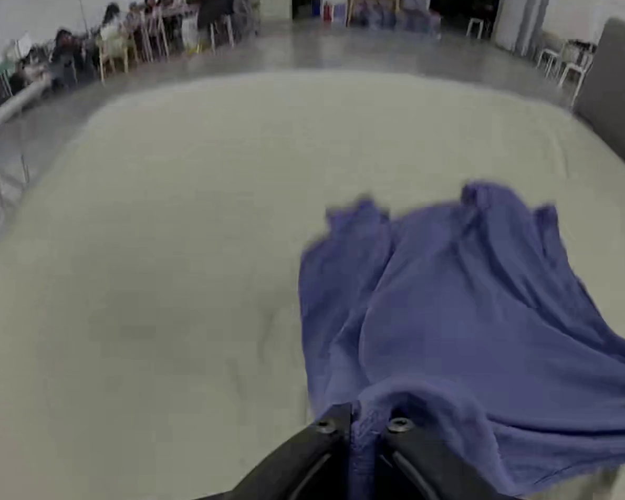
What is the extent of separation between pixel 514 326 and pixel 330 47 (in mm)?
4230

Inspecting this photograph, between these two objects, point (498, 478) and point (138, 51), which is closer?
point (498, 478)

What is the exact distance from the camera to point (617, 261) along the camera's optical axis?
364 millimetres

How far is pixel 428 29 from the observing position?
14.244 feet

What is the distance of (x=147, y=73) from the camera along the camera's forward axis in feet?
10.75

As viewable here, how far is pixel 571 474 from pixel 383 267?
0.32 m

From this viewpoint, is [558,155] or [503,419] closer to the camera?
[503,419]

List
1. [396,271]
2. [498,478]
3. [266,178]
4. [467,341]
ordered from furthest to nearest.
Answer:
1. [266,178]
2. [396,271]
3. [467,341]
4. [498,478]

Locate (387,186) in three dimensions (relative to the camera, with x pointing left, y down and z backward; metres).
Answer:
(-0.127, -0.111, -0.499)

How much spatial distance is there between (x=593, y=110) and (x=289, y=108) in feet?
3.79

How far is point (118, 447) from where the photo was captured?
0.25 m

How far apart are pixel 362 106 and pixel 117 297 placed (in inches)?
27.51

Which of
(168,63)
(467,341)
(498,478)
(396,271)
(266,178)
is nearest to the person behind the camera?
(498,478)

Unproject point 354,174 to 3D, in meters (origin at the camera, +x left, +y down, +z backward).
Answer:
(-0.073, -0.136, -0.524)

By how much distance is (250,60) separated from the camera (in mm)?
3035

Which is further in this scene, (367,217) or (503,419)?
(367,217)

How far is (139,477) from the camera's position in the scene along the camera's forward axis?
0.23 meters

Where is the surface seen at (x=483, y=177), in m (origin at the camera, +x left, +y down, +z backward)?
(-0.335, -0.153, -0.520)

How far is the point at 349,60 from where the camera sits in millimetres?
2892

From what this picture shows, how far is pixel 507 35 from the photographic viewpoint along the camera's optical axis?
4194mm

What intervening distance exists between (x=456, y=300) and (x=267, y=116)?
0.65 metres

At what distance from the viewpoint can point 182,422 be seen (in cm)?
26.9

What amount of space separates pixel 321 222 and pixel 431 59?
396.3 cm
